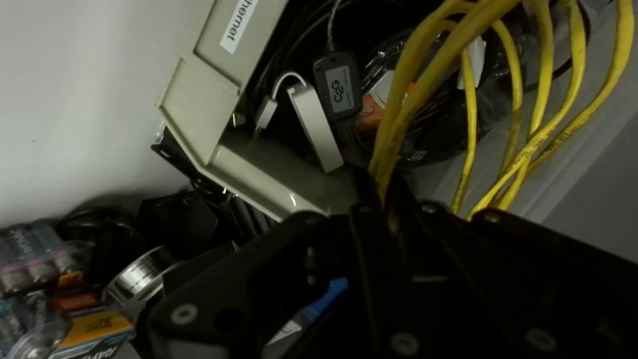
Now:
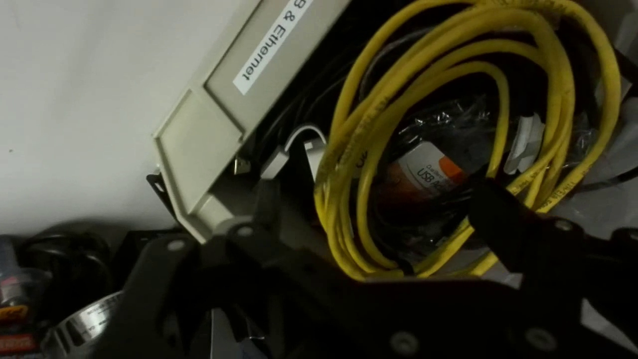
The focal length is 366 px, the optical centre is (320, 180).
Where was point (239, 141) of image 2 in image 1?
[237, 95]
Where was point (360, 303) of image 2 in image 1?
on the gripper
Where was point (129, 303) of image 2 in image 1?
on the gripper
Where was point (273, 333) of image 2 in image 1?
on the gripper
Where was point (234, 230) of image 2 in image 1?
on the gripper
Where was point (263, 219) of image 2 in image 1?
on the gripper
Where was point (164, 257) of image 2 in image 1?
on the gripper
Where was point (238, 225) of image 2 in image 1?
on the gripper
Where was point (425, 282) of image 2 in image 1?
on the gripper
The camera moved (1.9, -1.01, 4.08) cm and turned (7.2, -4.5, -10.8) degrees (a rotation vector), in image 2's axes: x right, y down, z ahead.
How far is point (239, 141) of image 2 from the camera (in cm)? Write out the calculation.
Same point in image 1: (237, 95)
Lens distortion: small
Corrected for the turn = (237, 95) rotated by (-7.2, 4.5, 10.8) degrees = (281, 132)
Disparity in x = 281 - 239 = 42 px
Pixels from centre = 281 - 320 = -39 px
Depth = (focal length × move right - pixels from centre × move ahead) / disparity = (366 × 1.9 - (-39) × 4.08) / 42 = (695.4 - (-159.12)) / 42 = 854.52 / 42 = 20.3 cm
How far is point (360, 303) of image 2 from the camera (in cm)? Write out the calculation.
Same point in image 1: it moves with the camera, so can't triangulate
Depth ≈ 7.6 cm
